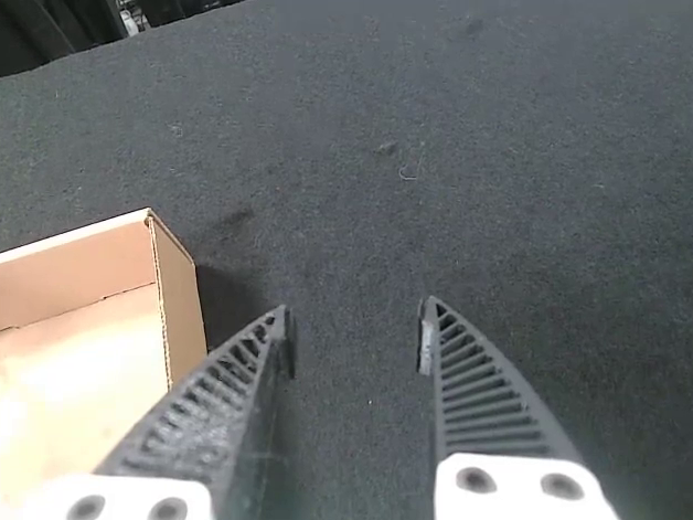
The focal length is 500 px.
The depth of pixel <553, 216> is 24.2cm.
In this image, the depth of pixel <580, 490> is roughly 7.9cm.
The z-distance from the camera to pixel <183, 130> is 30.8cm.
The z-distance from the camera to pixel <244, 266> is 25.5cm.
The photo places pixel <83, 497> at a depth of 7.5cm.
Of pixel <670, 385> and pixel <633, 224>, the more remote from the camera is pixel <633, 224>.
